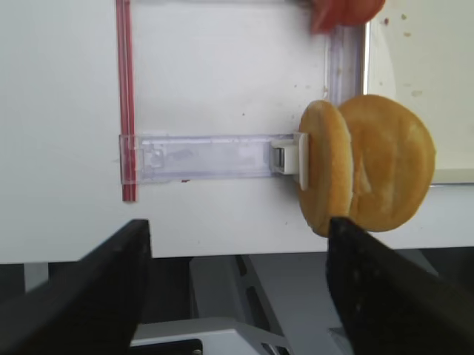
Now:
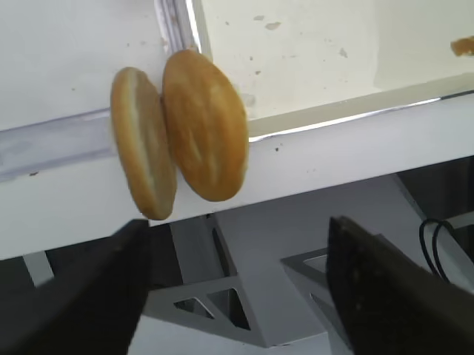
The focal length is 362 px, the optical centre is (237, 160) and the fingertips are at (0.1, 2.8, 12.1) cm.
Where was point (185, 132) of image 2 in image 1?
[357, 162]
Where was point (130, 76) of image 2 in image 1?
[334, 106]
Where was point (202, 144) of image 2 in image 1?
[380, 174]
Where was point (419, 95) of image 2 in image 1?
out of view
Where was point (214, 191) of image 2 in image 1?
[379, 220]
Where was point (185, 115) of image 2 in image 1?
[361, 148]
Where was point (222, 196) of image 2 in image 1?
[387, 226]
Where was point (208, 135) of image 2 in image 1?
[392, 166]
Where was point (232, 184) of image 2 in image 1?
[406, 215]
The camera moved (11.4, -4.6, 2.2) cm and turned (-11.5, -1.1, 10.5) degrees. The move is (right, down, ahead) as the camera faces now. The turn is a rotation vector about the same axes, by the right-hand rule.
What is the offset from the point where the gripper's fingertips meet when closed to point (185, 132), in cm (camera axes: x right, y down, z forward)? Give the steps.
Same point in image 1: (357, 162)
Lens distortion: small
Corrected for the turn = (357, 162) rotated by (11.5, 1.1, -10.5) degrees = (359, 65)
Parallax in x = 359 − 185 = 174 px
Pixels from centre = 359 − 237 = 122 px
Depth = (focal length × move right − pixels from centre × move ahead) ÷ parallax = (362 × 11.4 − 122 × 2.2) ÷ 174 = (4126.8 − 268.4) ÷ 174 = 3858.4 ÷ 174 = 22.2 cm
Right of the camera = (x − centre x) × depth ÷ focal length = (185 − 237) × 22.2 ÷ 362 = -3.2 cm
Down from the camera = (y − centre y) × depth ÷ focal length = (132 − 160) × 22.2 ÷ 362 = -1.7 cm
From the fingertips = (right, down, depth) − fingertips = (-3.2, -1.7, 22.2) − (0.1, 2.8, 12.1) = (-3.3, -4.5, 10.1) cm
Between the fingers? no
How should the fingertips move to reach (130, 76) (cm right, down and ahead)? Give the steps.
Same point in image 1: (334, 106)
Lens distortion: small
Corrected for the turn = (334, 106) rotated by (11.5, 1.1, -10.5) degrees = (328, 9)
Parallax in x = 328 − 130 = 198 px
Pixels from centre = 328 − 237 = 91 px
Depth = (focal length × move right − pixels from centre × move ahead) ÷ parallax = (362 × 11.4 − 91 × 2.2) ÷ 198 = (4126.8 − 200.2) ÷ 198 = 3926.6 ÷ 198 = 19.8 cm
Right of the camera = (x − centre x) × depth ÷ focal length = (130 − 237) × 19.8 ÷ 362 = -5.9 cm
Down from the camera = (y − centre y) × depth ÷ focal length = (76 − 160) × 19.8 ÷ 362 = -4.6 cm
From the fingertips = (right, down, depth) − fingertips = (-5.9, -4.6, 19.8) − (0.1, 2.8, 12.1) = (-6.0, -7.4, 7.7) cm
Between the fingers? no
